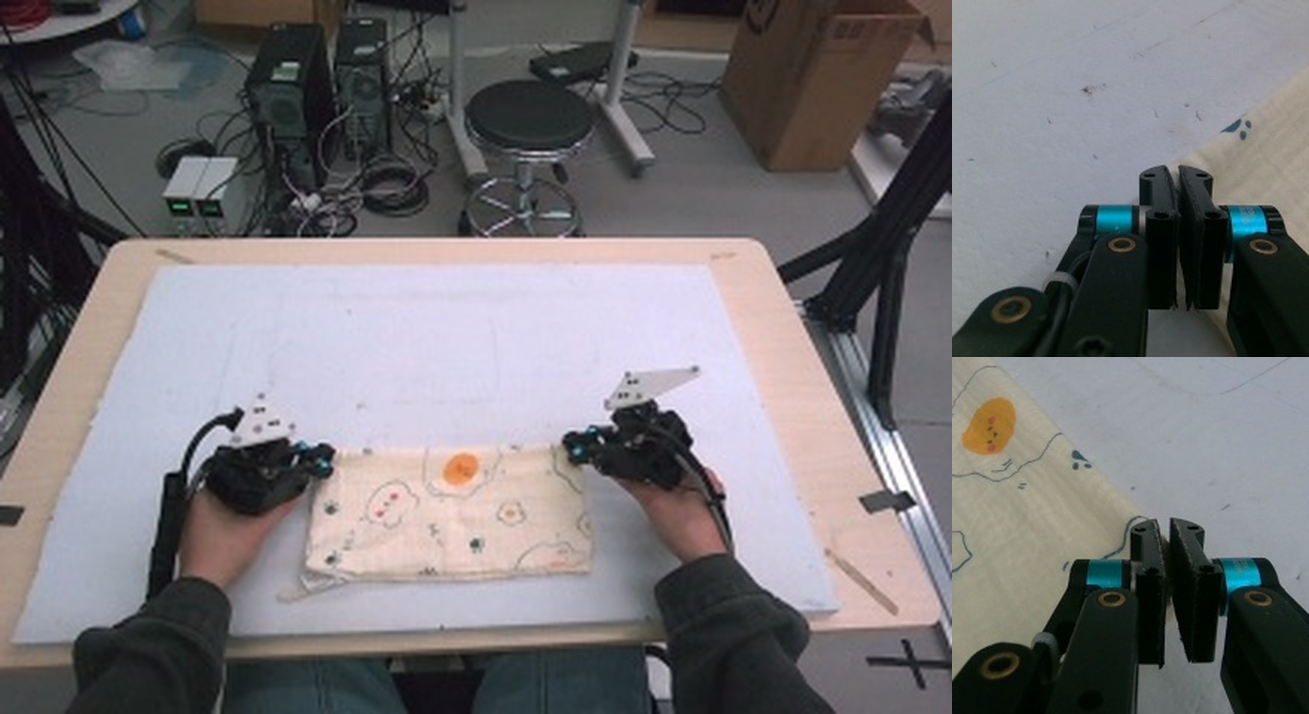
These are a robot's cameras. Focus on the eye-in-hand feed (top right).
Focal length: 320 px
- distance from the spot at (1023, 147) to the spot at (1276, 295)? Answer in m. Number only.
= 0.12
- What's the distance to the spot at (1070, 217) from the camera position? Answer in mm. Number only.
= 128
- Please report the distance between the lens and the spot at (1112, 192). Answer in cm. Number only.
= 13
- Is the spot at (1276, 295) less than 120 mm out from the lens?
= yes
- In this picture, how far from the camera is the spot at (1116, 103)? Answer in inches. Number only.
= 6
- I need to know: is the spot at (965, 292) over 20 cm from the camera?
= no
